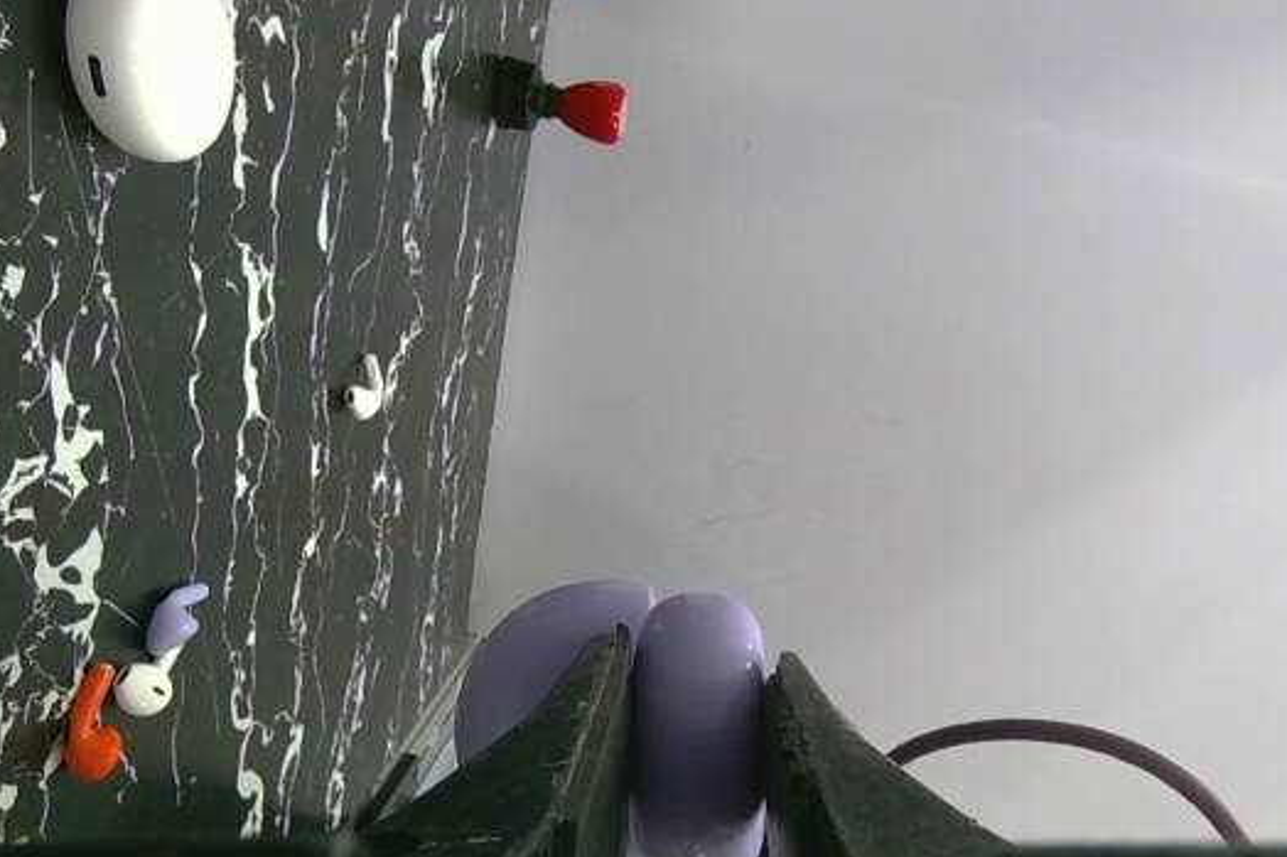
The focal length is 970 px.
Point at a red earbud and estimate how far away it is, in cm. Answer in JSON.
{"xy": [92, 725], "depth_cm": 27.5}
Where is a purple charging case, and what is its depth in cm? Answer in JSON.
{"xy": [703, 750], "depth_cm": 13.0}
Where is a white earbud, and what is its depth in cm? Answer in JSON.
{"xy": [146, 688], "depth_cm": 29.1}
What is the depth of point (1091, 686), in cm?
82.6
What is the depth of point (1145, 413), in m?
0.76
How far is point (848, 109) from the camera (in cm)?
70.7
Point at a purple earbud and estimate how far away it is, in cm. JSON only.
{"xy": [173, 620], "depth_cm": 30.3}
